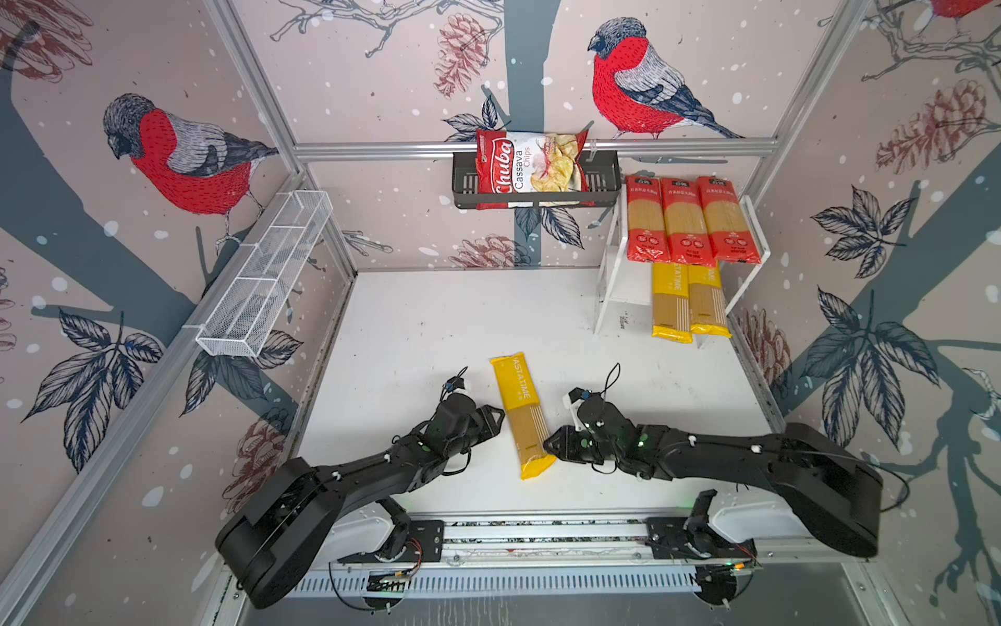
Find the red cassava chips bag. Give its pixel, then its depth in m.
(545, 162), 0.886 m
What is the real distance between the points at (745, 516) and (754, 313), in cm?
66.5
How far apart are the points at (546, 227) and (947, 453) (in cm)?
94.6
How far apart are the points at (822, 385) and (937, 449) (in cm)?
23.1
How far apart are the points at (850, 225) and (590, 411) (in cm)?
63.5
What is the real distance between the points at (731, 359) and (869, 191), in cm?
49.4
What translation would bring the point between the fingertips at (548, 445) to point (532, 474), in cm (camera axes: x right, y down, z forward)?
-3.6, 5.8, -1.4
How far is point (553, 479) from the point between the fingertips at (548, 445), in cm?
7.2
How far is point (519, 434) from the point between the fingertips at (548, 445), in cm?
7.3
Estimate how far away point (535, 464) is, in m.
0.826
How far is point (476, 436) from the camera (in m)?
0.765
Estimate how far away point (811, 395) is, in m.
0.866
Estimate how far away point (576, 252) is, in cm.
124.5
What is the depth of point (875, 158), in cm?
69.4
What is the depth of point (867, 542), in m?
0.409
